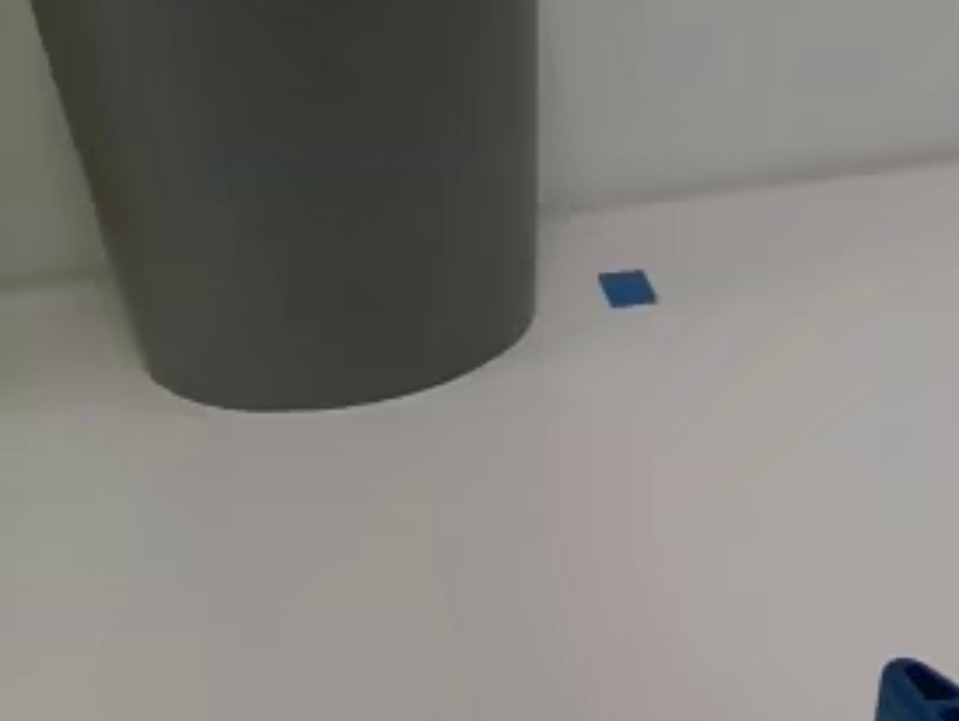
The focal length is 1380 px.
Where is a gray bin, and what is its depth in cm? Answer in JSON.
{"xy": [288, 22], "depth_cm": 41.9}
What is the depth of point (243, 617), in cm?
36.7
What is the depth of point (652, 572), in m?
0.362
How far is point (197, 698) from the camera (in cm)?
33.6
